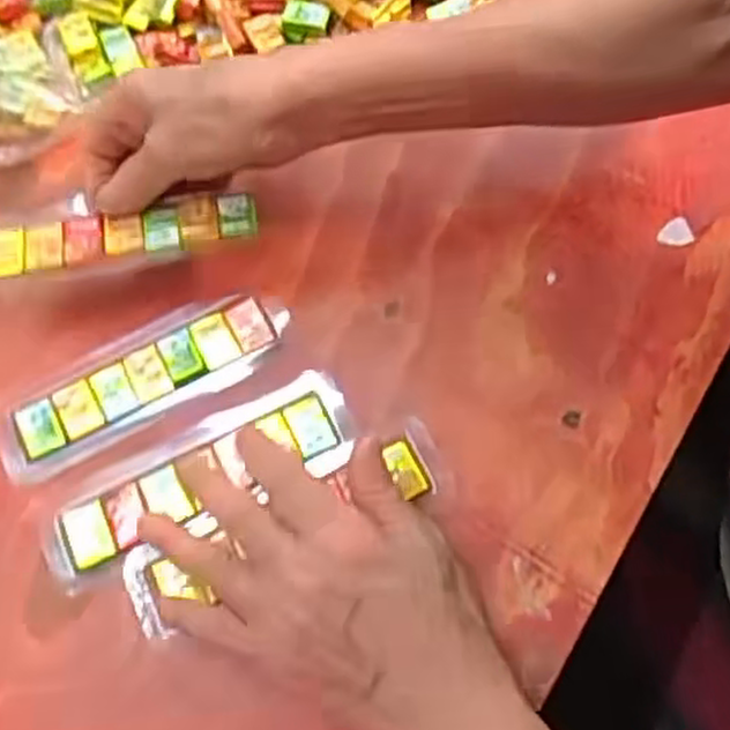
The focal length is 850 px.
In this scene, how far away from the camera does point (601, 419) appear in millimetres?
383

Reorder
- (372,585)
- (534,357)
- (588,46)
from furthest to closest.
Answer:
(534,357) → (588,46) → (372,585)

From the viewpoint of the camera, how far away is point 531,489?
14.70 inches

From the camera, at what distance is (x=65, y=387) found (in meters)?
0.402

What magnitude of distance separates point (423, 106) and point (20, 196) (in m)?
0.224

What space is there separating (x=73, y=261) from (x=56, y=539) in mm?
121

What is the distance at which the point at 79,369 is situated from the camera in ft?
1.332

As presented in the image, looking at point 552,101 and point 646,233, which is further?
point 646,233

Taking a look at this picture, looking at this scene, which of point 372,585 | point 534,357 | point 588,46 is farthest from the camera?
point 534,357

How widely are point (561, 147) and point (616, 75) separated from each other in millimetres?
79

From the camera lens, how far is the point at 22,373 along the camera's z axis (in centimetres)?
41.3

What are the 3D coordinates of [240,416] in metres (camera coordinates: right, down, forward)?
(-0.055, 0.023, 0.390)

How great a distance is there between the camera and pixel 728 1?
1.116 feet

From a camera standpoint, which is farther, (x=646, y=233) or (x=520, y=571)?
(x=646, y=233)

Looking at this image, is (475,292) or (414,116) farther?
(475,292)

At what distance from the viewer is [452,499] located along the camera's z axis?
0.373m

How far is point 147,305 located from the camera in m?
0.414

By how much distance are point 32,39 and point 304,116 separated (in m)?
0.218

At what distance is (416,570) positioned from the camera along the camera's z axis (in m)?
0.320

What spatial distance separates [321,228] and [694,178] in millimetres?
199

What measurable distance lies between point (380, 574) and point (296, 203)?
0.663 feet

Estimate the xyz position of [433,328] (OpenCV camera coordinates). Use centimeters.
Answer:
(3.4, -1.8, 41.1)

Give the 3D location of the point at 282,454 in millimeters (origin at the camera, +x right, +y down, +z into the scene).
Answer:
(-32, 35, 344)
